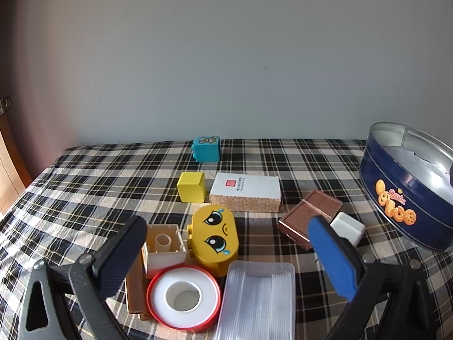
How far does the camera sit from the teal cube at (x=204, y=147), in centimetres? 29.4 centimetres, roughly.
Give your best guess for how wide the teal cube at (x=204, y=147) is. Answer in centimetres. That'd be about 4.2 centimetres.
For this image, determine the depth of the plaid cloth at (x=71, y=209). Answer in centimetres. Estimated at 21.1 centimetres.
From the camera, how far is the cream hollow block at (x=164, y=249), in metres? 0.130 metres.
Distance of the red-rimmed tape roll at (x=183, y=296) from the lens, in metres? About 0.129 metres from the camera.
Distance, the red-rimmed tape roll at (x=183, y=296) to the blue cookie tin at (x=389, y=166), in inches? Straight line: 10.0 inches.
